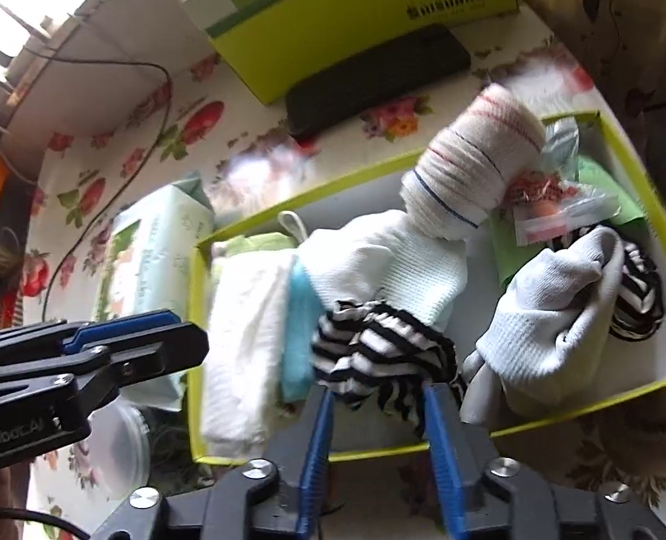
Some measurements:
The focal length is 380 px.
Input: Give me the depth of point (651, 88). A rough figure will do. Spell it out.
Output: nine inches
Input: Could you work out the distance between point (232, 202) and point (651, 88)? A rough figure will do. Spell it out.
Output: sixteen inches
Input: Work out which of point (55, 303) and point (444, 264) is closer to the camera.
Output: point (444, 264)
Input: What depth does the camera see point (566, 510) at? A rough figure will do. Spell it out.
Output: two inches
